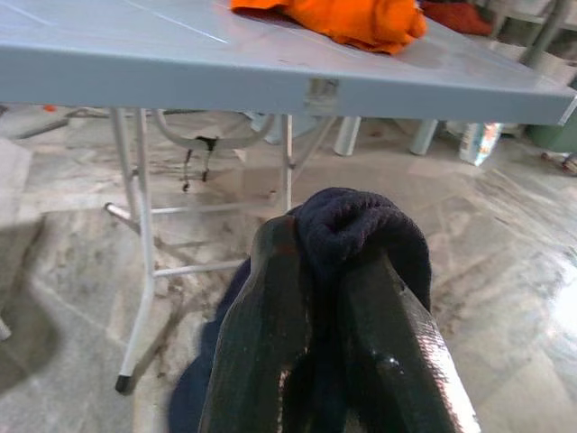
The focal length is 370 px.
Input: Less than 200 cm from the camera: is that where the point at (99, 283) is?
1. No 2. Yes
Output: 2
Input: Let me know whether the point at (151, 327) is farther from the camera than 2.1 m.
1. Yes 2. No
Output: 2
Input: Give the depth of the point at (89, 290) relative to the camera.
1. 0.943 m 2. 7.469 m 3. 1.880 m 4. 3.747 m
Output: 1
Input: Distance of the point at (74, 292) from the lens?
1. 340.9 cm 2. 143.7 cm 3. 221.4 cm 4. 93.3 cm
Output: 4
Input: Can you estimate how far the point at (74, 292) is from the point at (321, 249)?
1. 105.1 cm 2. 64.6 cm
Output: 1
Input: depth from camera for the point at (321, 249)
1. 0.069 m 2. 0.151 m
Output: 1
